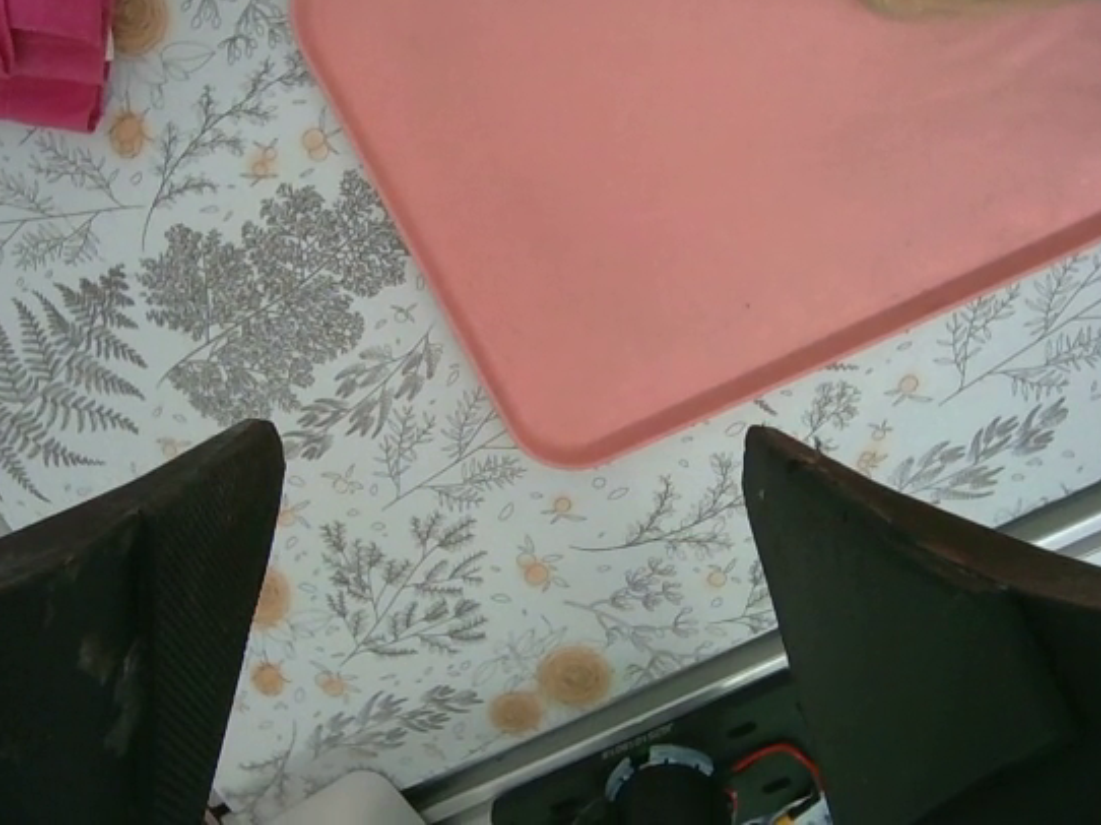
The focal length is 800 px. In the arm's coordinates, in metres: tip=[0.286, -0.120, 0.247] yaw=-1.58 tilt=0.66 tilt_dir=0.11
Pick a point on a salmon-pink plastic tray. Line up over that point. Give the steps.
Salmon-pink plastic tray: pixel (675, 175)
Spot straight below the gripper: (560, 275)
Error right in the picture ≈ 0.052 m
Error up in the picture ≈ 0.046 m
Picture right, in the arm's axes = (cos(yaw), sin(yaw)) = (cos(-1.58), sin(-1.58)) = (-0.009, -1.000)
Picture up, in the arm's axes = (-sin(yaw), cos(yaw)) = (1.000, -0.009)
Move = error right * picture right + error up * picture up = 0.052 * (-0.009, -1.000) + 0.046 * (1.000, -0.009) = (0.046, -0.052) m
Goal = tip + move = (0.286, -0.120) + (0.046, -0.052) = (0.332, -0.172) m
Length of the move = sqrt(0.046^2 + (-0.052)^2) = 0.069 m
Already lined up (within 0.02 m)? 0.069 >= 0.02, so no
